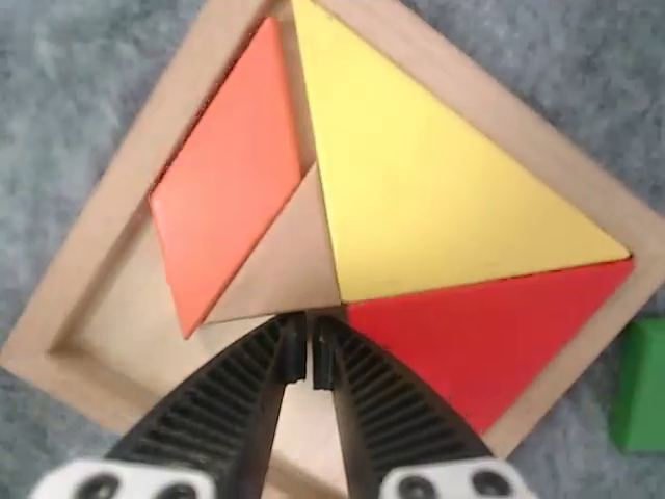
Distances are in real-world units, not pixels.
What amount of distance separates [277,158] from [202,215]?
0.073 ft

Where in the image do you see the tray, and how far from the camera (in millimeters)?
(97,244), 110 millimeters

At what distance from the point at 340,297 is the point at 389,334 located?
1.5 cm

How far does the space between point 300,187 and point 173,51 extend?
0.04m

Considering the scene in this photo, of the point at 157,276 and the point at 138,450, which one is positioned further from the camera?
the point at 157,276

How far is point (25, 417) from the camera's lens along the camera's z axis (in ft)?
0.41

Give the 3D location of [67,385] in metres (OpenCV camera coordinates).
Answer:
(-0.069, 0.034, 0.118)

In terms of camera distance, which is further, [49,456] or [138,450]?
[49,456]

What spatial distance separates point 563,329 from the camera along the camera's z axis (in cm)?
11.2

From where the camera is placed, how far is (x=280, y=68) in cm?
10.1

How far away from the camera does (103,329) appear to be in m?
0.12

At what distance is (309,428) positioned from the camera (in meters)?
0.13

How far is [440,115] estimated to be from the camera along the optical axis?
0.336ft

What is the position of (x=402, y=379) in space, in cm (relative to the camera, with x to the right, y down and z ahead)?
(1.2, 2.6, 9.5)

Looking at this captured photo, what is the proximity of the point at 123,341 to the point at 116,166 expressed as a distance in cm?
4.6

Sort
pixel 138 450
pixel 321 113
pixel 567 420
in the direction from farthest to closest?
pixel 567 420
pixel 321 113
pixel 138 450

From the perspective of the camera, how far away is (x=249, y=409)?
8.9 centimetres

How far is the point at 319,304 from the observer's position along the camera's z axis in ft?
0.37
